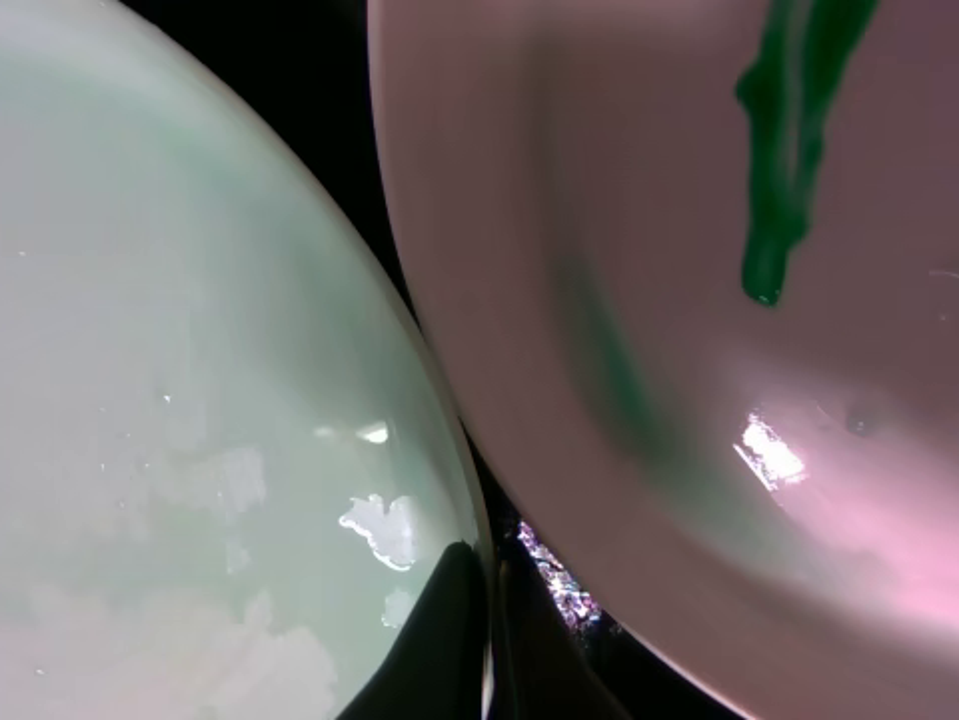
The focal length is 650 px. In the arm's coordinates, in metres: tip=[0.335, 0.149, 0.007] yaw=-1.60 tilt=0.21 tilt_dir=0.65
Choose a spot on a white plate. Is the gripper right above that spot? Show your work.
White plate: pixel (158, 489)
Going straight down, the gripper lands at: (480, 567)
Gap right in the image ≈ -0.055 m
Gap up in the image ≈ 0.007 m
Image right, in the arm's axes = (cos(yaw), sin(yaw)) = (cos(-1.60), sin(-1.60)) = (-0.029, -1.000)
Image up, in the arm's axes = (-sin(yaw), cos(yaw)) = (1.000, -0.029)
Move = gap right · image right + gap up · image up = -0.055 · (-0.029, -1.000) + 0.007 · (1.000, -0.029) = (0.009, 0.055) m
Goal = tip + move = (0.335, 0.149) + (0.009, 0.055) = (0.344, 0.204) m
Distance to move = √(0.009² + 0.055²) = 0.056 m
Lined up (within 0.02 m)? 0.056 ≥ 0.02, so no
